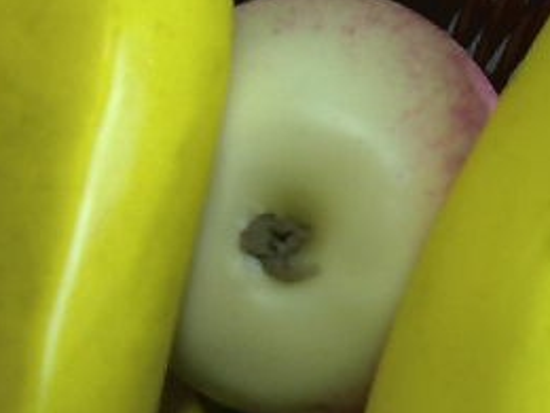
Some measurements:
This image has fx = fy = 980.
Q: Report the depth value at the spot at pixel (77, 229). Answer in cm. Tell me briefly.
A: Somewhere near 13.5 cm.
Q: distance from camera to the spot at pixel (292, 242)? Answer in cm. Tell me briefly.
A: Depth: 16.2 cm.
Q: Distance, the spot at pixel (411, 375) to the spot at pixel (407, 394)? Answer in cm. Tell me briefly.
A: Best guess: 0.3 cm.
Q: camera to the spot at pixel (411, 375) distance pls
Answer in cm. Tell me briefly.
A: Somewhere near 13.8 cm.
Q: Which has the larger distance to the camera, the spot at pixel (267, 20) or the spot at pixel (407, 394)? Answer in a sentence.
A: The spot at pixel (267, 20), it's more distant.
Q: What's the depth to the spot at pixel (140, 386)? Answer in cm. Tell me briefly.
A: Depth: 14.7 cm.
